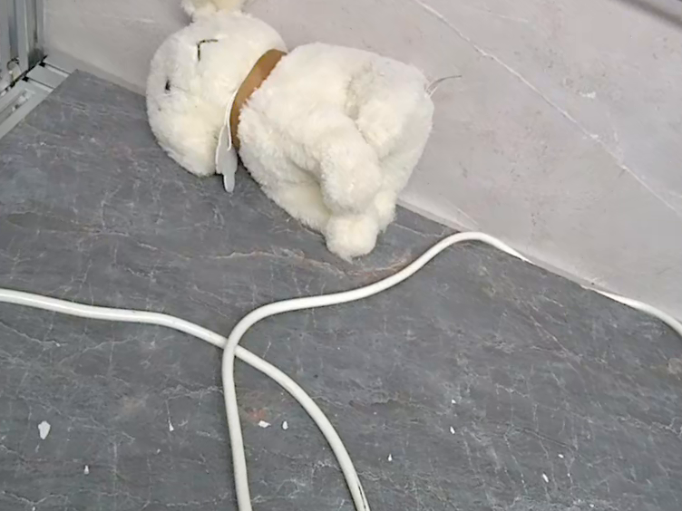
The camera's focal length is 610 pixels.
1. Roughly how far is the spot at pixel column 236, row 23 from the spot at pixel column 623, row 217 in the actual scene?
A. 38.6 cm
B. 62.4 cm
A
2. how far away is the spot at pixel column 368, row 438 from the camera in this shot
A. 244.6 cm
B. 72.9 cm
C. 39.8 cm
D. 133.5 cm
C
3. What's the depth to the spot at pixel column 236, row 23?
A. 49.8 cm
B. 22.9 cm
A
4. So how far is the spot at pixel column 618, row 148 from the spot at pixel column 285, row 274?
A. 31.2 cm
B. 17.6 cm
A
5. The spot at pixel column 623, row 217 closer than the spot at pixel column 189, row 349?
A. No
B. Yes
A
